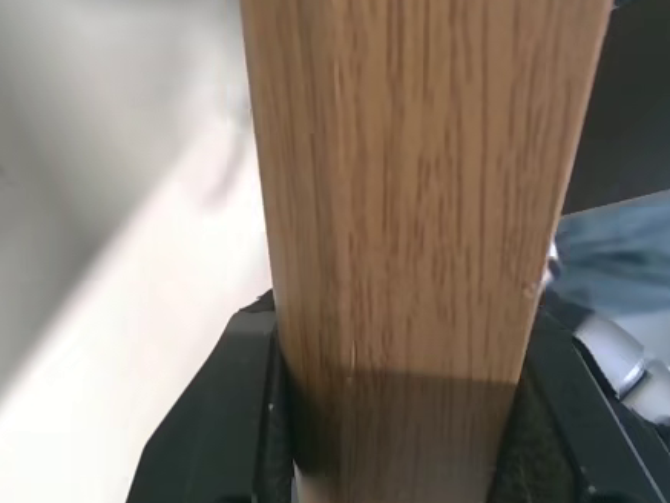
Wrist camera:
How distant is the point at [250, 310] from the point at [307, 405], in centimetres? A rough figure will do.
Somewhere around 2 centimetres.
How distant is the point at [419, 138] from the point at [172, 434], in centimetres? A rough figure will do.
Somewhere around 4 centimetres.
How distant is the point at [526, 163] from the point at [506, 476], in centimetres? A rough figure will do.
Somewhere around 4 centimetres.
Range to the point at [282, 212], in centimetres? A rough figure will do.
Roughly 6 centimetres from the viewpoint.
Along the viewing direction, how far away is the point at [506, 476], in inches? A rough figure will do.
Looks like 3 inches.
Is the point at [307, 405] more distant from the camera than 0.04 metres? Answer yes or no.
Yes
